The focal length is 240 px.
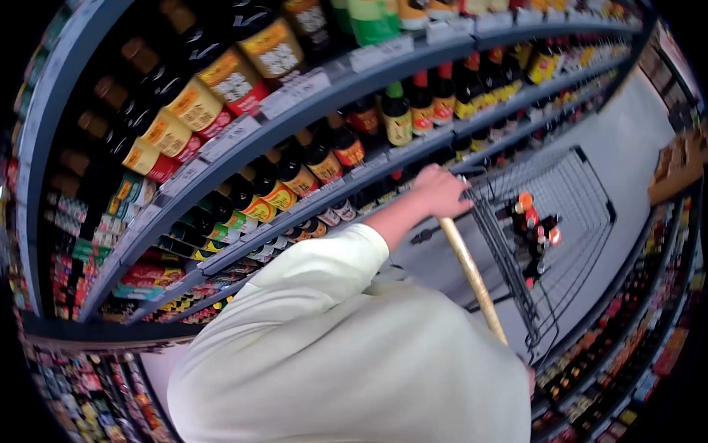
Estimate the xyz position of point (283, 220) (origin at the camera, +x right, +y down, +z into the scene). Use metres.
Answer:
(-0.196, -0.003, 0.637)

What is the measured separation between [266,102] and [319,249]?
21.5cm

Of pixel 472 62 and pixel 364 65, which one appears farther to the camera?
pixel 472 62

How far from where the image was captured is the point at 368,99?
1.654 ft

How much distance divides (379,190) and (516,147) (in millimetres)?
921

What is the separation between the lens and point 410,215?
0.381 meters

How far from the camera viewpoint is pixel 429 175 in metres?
0.411

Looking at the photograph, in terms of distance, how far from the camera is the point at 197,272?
0.676m

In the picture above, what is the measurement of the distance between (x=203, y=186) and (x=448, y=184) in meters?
0.433

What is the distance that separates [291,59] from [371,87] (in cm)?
14.3

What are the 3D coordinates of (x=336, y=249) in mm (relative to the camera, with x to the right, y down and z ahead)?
(-23, 37, 321)

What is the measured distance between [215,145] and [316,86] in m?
0.173

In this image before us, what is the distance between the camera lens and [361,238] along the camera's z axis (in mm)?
339

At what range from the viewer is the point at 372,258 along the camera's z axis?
1.116ft

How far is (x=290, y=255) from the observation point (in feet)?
0.961

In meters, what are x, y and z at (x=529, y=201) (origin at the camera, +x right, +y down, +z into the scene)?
(0.701, -0.076, 0.759)

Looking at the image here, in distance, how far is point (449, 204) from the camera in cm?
39.6

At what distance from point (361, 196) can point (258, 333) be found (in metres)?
0.666

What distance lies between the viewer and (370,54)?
0.895 feet
